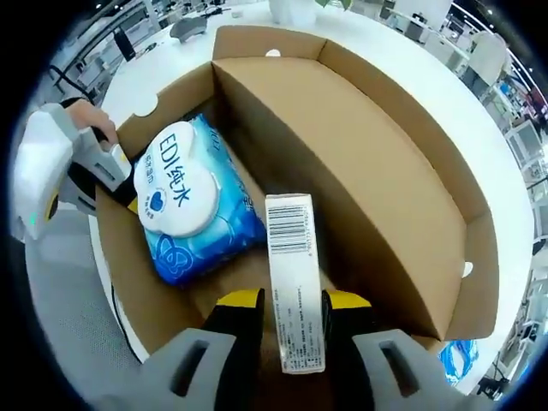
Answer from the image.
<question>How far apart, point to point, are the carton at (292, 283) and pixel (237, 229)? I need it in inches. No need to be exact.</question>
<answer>Roughly 2 in in a straight line.</answer>
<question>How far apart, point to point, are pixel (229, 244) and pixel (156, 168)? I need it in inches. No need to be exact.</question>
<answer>Roughly 4 in in a straight line.</answer>
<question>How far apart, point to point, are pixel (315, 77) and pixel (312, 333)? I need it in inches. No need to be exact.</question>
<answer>Roughly 8 in in a straight line.</answer>
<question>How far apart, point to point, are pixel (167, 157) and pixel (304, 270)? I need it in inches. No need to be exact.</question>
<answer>Roughly 5 in in a straight line.</answer>
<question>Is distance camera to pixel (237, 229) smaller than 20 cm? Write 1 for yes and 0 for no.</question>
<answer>1</answer>
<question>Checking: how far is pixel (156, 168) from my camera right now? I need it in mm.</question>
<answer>I'd estimate 117 mm.</answer>
